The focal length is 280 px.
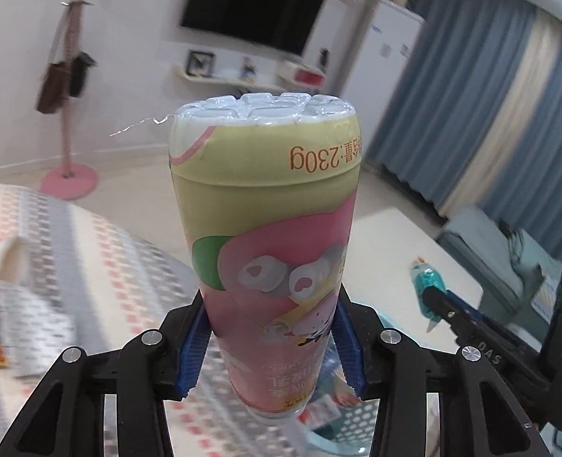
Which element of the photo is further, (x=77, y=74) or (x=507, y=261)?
(x=507, y=261)

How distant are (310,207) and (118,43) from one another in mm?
1731

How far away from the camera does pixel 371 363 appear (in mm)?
70

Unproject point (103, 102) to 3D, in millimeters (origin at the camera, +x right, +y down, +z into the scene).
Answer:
(-1061, -744, 1304)

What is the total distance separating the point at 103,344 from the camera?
0.189 m

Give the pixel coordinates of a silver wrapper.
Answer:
(32, 328)

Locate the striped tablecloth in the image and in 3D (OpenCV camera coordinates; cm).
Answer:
(100, 259), at (-18.3, 3.4, 24.1)

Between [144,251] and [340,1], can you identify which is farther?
[340,1]

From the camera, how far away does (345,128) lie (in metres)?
0.062

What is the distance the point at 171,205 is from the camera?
146.1cm

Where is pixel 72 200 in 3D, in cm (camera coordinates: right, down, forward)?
(-110.5, -13.3, 117.6)

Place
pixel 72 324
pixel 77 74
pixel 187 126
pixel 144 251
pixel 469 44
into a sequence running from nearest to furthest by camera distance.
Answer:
pixel 187 126, pixel 72 324, pixel 144 251, pixel 77 74, pixel 469 44

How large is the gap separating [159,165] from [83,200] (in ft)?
1.983

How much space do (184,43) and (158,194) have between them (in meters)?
0.961

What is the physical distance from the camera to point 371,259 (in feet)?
3.262

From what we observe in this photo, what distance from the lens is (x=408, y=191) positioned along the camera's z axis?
2.702 metres

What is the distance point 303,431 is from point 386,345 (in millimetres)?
201

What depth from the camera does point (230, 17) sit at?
1.376 m

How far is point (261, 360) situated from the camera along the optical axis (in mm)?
95
